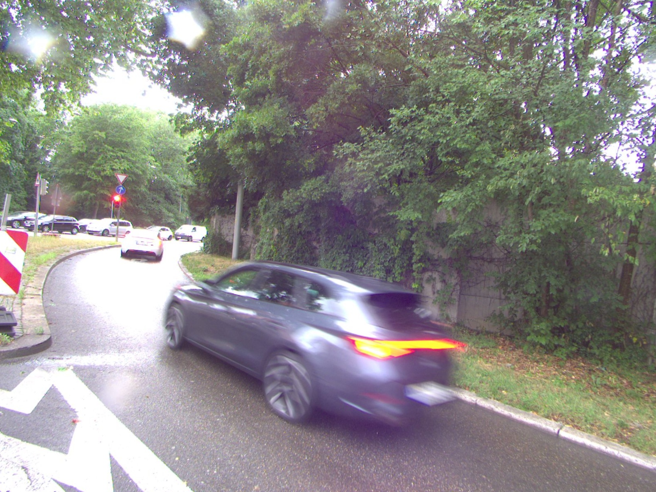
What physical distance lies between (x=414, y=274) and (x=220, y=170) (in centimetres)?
1675

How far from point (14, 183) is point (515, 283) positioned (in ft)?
213

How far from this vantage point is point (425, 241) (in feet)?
28.3

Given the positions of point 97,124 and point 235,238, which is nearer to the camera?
point 235,238

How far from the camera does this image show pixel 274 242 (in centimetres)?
1414

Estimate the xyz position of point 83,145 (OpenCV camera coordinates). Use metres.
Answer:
(-31.08, -12.29, 53.66)

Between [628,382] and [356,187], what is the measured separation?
5.50m

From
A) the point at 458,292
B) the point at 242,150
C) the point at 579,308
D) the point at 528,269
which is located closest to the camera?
the point at 528,269

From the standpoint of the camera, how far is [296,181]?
1074 cm

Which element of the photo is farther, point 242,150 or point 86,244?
point 86,244

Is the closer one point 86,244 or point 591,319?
point 591,319

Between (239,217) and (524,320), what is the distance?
16630mm

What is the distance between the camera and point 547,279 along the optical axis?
740 cm

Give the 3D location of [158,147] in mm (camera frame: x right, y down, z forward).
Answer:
(-26371, -14812, 65014)

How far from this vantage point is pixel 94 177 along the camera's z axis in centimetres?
5351

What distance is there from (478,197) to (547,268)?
210 cm

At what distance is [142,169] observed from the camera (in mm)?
57045

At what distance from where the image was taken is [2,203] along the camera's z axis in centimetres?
5019

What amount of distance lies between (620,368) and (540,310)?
1895 mm

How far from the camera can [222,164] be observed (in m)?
21.9

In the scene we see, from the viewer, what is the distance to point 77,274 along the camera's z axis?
12.4 meters

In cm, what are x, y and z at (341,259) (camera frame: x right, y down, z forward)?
(35, 32, 999)

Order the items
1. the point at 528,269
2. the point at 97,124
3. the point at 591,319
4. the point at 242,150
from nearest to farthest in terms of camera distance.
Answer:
the point at 528,269, the point at 591,319, the point at 242,150, the point at 97,124
